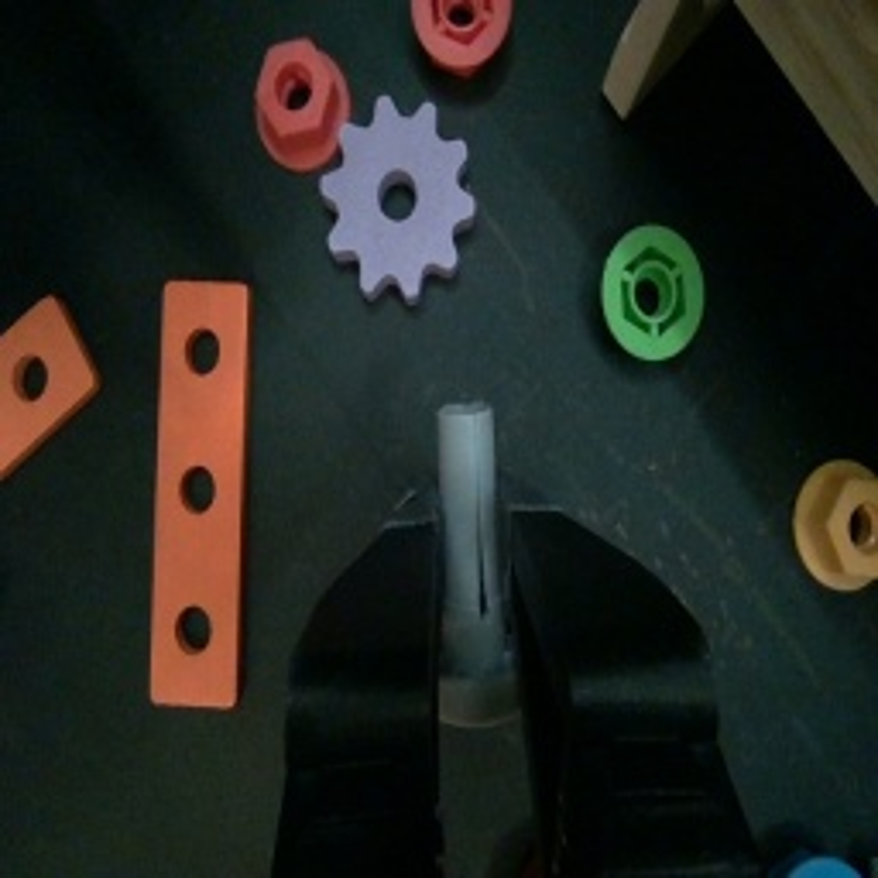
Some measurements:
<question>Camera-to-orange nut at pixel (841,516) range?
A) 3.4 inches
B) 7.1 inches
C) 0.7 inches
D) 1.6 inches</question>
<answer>B</answer>
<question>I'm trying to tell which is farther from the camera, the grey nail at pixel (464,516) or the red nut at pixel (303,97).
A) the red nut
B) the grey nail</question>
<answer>A</answer>
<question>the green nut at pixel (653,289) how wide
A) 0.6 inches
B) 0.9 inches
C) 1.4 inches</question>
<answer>C</answer>
